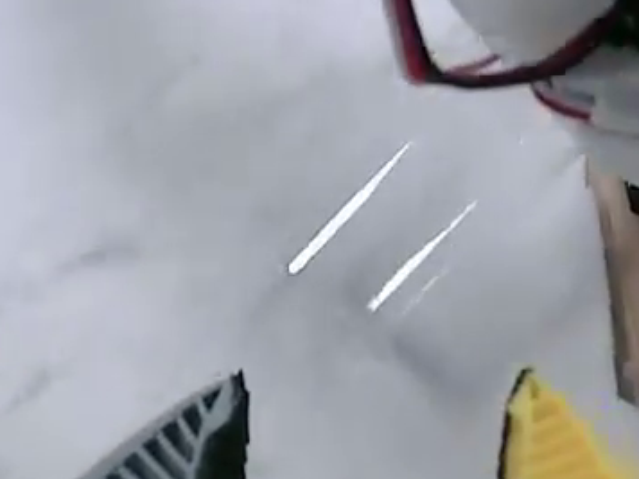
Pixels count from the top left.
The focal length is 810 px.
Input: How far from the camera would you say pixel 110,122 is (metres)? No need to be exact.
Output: 0.30
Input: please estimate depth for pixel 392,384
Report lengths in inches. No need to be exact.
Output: 9
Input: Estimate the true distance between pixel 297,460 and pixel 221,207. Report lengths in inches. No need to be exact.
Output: 3
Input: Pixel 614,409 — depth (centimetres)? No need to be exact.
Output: 20
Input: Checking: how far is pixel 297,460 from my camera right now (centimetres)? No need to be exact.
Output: 23
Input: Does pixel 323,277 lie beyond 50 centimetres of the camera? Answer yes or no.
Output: No.
